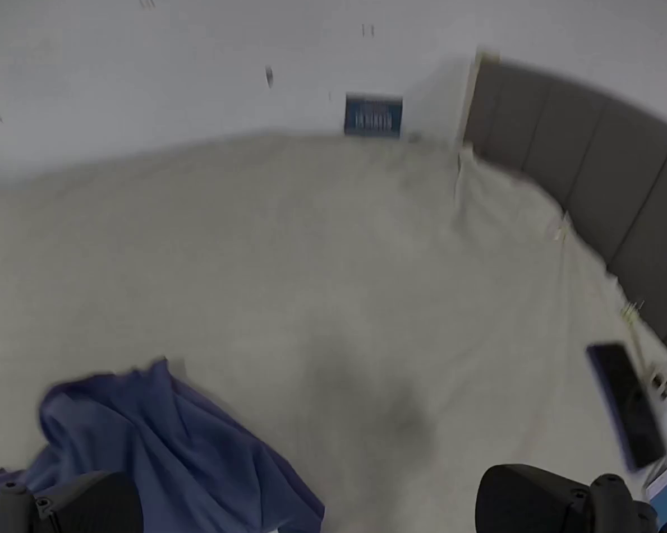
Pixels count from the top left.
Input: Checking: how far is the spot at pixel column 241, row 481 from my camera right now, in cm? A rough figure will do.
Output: 16cm
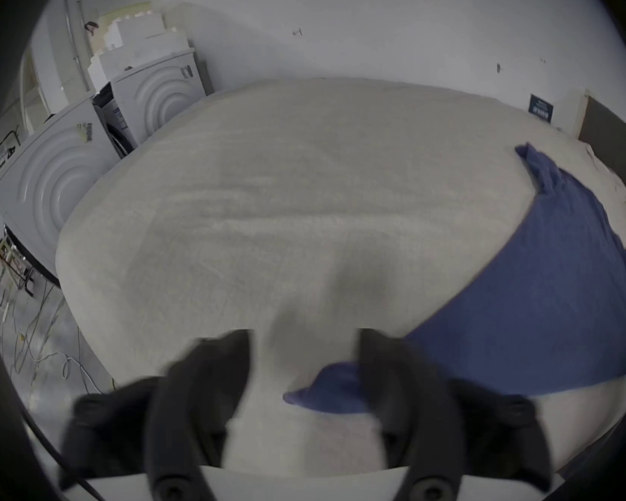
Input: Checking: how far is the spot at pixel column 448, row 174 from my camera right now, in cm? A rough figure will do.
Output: 25cm
